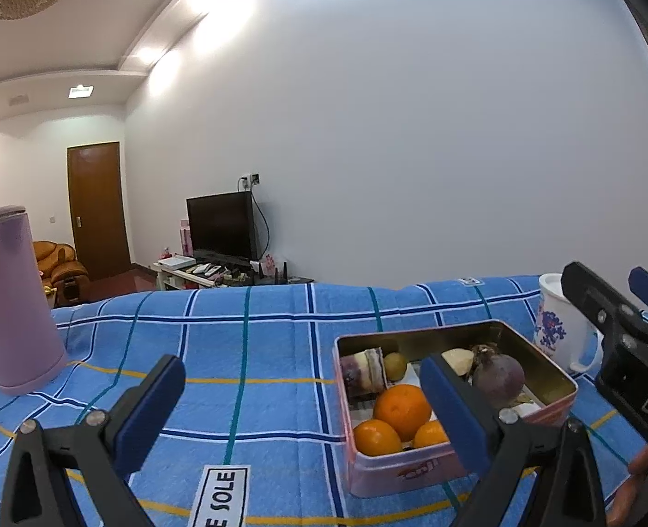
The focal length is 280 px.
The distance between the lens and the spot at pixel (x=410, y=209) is 4 feet.
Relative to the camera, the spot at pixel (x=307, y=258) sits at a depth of 6 feet.
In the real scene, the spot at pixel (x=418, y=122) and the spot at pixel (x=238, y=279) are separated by 4 feet, point to point.
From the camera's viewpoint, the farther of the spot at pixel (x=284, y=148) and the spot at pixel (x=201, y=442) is the spot at pixel (x=284, y=148).
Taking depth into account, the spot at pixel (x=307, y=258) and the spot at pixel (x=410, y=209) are 2 feet apart.
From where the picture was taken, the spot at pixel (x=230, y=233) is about 6 feet away.
